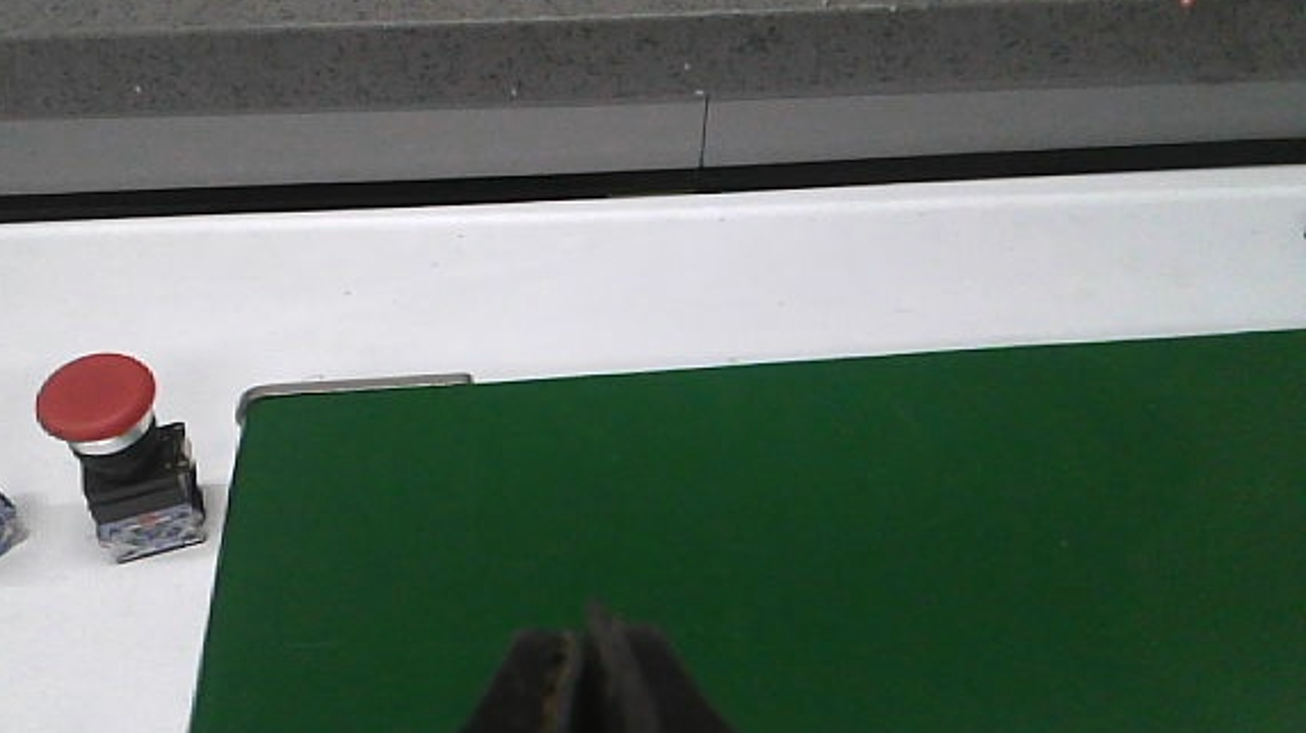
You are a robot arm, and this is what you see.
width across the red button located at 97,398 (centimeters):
3.8
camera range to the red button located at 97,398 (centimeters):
37.4
